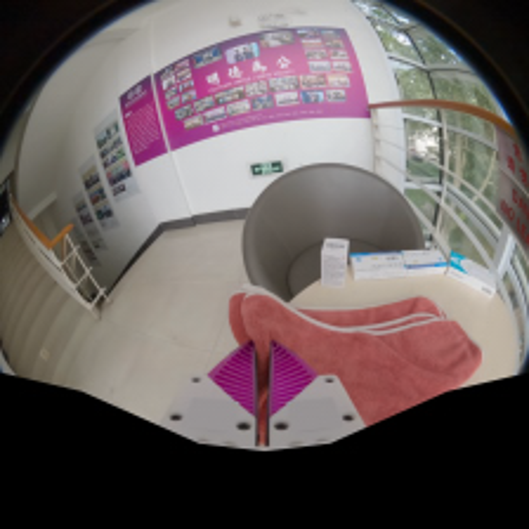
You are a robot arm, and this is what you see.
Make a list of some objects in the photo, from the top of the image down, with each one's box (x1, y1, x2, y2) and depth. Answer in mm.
purple wall poster: [120, 76, 168, 165]; 1692 mm
purple wall poster: [94, 111, 139, 201]; 2182 mm
green exit sign: [250, 161, 283, 177]; 2014 mm
gray tub chair: [243, 163, 425, 302]; 920 mm
small white box: [321, 239, 350, 288]; 320 mm
small white box: [401, 250, 449, 276]; 322 mm
small white box: [350, 253, 406, 279]; 356 mm

